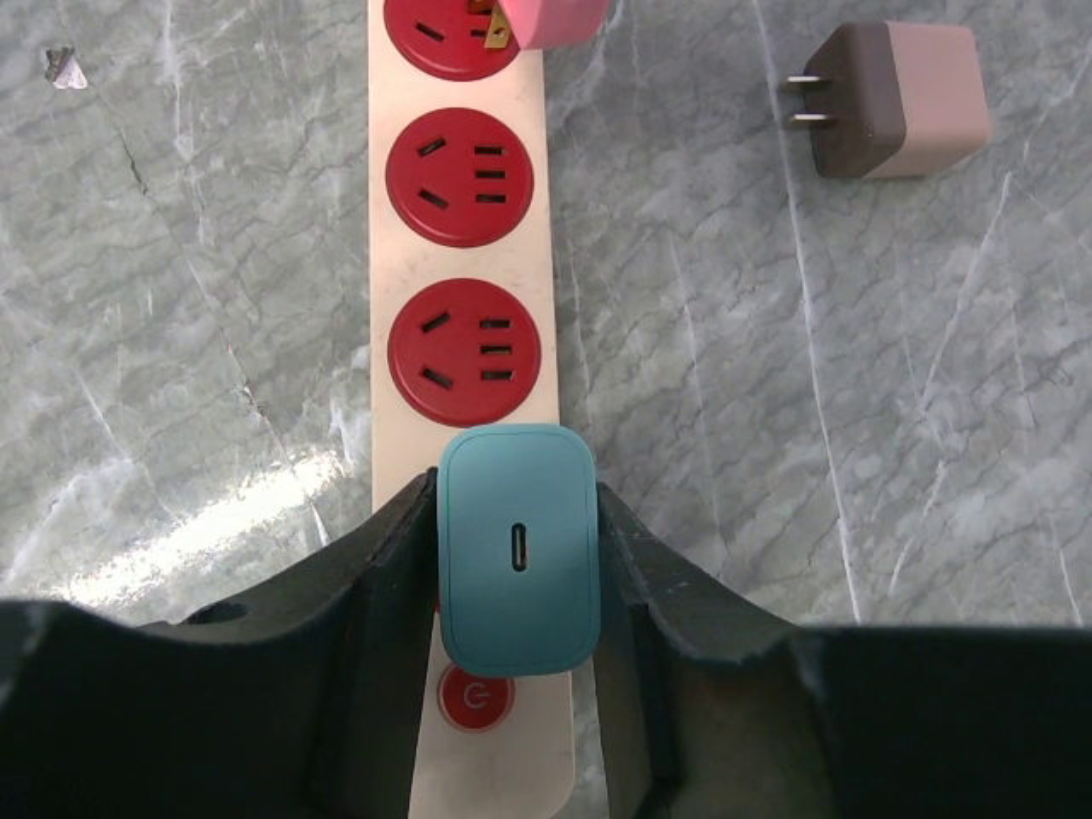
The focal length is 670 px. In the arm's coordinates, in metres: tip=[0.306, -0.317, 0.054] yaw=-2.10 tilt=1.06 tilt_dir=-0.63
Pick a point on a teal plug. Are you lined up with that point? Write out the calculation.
Teal plug: at (521, 546)
Spot straight below the gripper: (517, 493)
Offset right in the image ≈ -0.002 m
Offset up in the image ≈ -0.010 m
Image right, in the arm's axes = (cos(yaw), sin(yaw)) = (cos(-2.10), sin(-2.10)) = (-0.505, -0.863)
Image up, in the arm's axes = (-sin(yaw), cos(yaw)) = (0.863, -0.505)
Move = offset right × image right + offset up × image up = -0.002 × (-0.505, -0.863) + (-0.010) × (0.863, -0.505) = (-0.008, 0.007) m
Target = tip + move = (0.306, -0.317) + (-0.008, 0.007) = (0.298, -0.310) m
Distance to move = √((-0.008)² + 0.007²) = 0.011 m
Lined up (within 0.02 m)? 0.011 < 0.02, so yes
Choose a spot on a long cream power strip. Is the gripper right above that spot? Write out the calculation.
Long cream power strip: at (464, 263)
Spot straight below the gripper: (517, 493)
Offset right in the image ≈ -0.014 m
Offset up in the image ≈ 0.057 m
Image right, in the arm's axes = (cos(yaw), sin(yaw)) = (cos(-2.10), sin(-2.10)) = (-0.505, -0.863)
Image up, in the arm's axes = (-sin(yaw), cos(yaw)) = (0.863, -0.505)
Move = offset right × image right + offset up × image up = -0.014 × (-0.505, -0.863) + 0.057 × (0.863, -0.505) = (0.056, -0.017) m
Target = tip + move = (0.306, -0.317) + (0.056, -0.017) = (0.362, -0.334) m
Distance to move = √(0.056² + (-0.017)²) = 0.059 m
Lined up (within 0.02 m)? 0.059 ≥ 0.02, so no
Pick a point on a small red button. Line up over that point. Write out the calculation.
Small red button: at (475, 693)
Spot straight below the gripper: (517, 493)
Offset right in the image ≈ -0.007 m
Offset up in the image ≈ -0.045 m
Image right, in the arm's axes = (cos(yaw), sin(yaw)) = (cos(-2.10), sin(-2.10)) = (-0.505, -0.863)
Image up, in the arm's axes = (-sin(yaw), cos(yaw)) = (0.863, -0.505)
Move = offset right × image right + offset up × image up = -0.007 × (-0.505, -0.863) + (-0.045) × (0.863, -0.505) = (-0.035, 0.029) m
Target = tip + move = (0.306, -0.317) + (-0.035, 0.029) = (0.271, -0.288) m
Distance to move = √((-0.035)² + 0.029²) = 0.045 m
Lined up already (within 0.02 m)? 0.045 ≥ 0.02, so no
